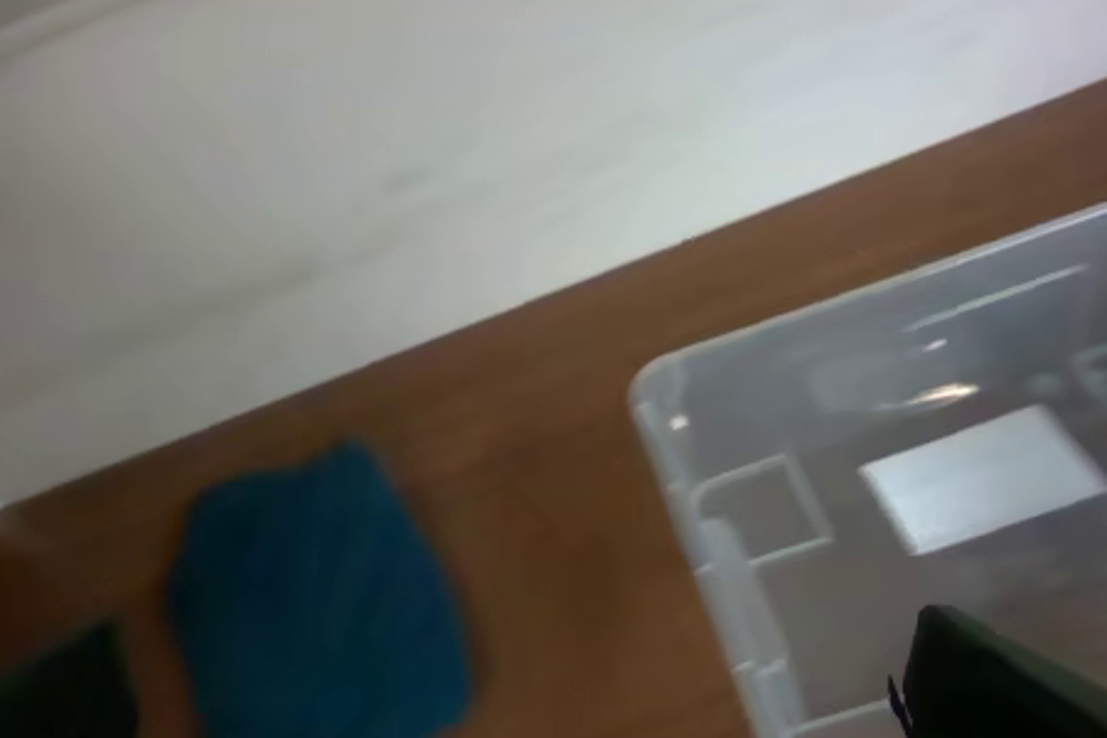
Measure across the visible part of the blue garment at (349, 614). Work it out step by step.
Real size ~ 18.9 cm
Edge pixels: (188, 665), (446, 585)
Size in the image = sqrt((446 - 188)**2 + (665 - 585)**2) = 270 px
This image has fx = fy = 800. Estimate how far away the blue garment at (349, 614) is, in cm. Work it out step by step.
Distance from the camera = focal length * real size / size in the image = 800 * 18.9 / 270 = 56.0 cm
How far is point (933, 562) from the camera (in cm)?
49.4
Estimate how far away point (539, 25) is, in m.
0.566
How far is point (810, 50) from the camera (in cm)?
62.6
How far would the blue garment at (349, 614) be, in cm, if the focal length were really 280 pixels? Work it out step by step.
Distance from the camera = focal length * real size / size in the image = 280 * 18.9 / 270 = 19.6 cm
